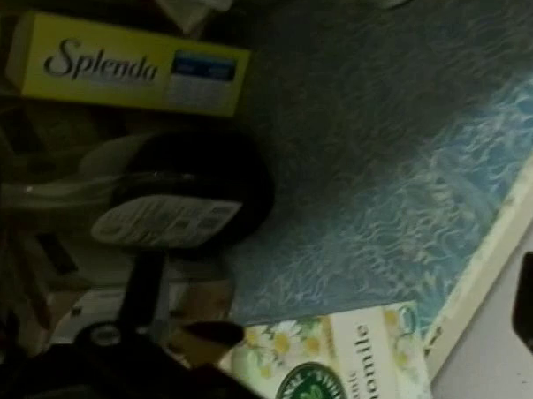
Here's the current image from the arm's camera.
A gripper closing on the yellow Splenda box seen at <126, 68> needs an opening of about five centimetres.
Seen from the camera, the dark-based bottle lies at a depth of thirty-seven centimetres.
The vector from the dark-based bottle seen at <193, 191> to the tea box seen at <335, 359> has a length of thirteen centimetres.
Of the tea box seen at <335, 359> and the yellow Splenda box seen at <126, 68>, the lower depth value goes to the tea box.
